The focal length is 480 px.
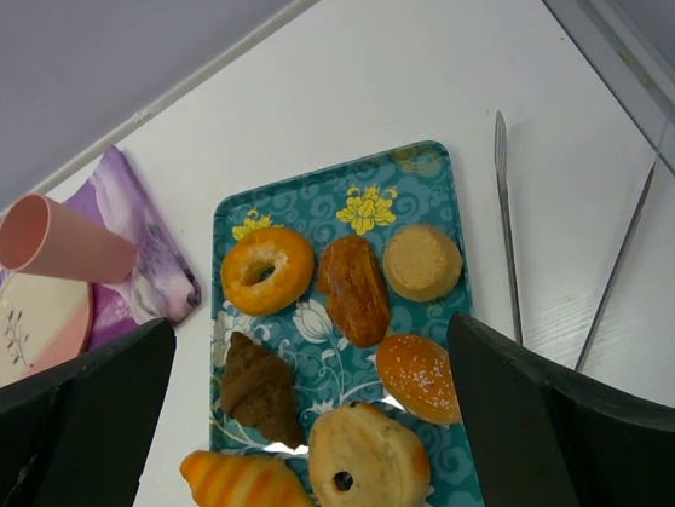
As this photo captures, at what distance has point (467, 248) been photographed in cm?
41.6

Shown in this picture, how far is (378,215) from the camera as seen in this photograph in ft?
1.504

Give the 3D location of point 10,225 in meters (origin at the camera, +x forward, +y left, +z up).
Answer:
(0.508, 0.357, 0.030)

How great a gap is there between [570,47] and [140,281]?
509 mm

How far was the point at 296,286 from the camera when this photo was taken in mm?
443

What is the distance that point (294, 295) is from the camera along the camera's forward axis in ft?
1.464

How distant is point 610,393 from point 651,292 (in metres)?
0.321

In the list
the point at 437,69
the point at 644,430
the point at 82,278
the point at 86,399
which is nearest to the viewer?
the point at 644,430

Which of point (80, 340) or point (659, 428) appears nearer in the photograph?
point (659, 428)

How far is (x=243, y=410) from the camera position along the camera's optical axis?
16.23 inches

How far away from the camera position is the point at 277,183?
1.669ft

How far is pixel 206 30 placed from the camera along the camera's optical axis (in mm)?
602

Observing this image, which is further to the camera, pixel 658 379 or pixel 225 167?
pixel 225 167

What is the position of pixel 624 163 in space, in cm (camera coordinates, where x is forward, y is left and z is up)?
(38.3, -22.8, 7.1)

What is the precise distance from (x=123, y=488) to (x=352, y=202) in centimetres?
38.6

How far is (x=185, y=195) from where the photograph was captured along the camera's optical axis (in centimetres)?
57.9

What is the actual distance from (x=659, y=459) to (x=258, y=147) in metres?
0.534

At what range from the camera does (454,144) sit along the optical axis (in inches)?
17.69

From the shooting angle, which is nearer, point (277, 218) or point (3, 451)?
point (3, 451)

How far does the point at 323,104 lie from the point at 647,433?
50.9 cm

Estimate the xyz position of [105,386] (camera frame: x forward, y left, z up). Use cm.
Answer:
(10.2, 5.1, -2.9)

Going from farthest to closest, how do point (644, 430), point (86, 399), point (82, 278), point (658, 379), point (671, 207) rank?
point (82, 278), point (671, 207), point (658, 379), point (86, 399), point (644, 430)

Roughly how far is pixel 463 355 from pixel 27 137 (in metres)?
0.725
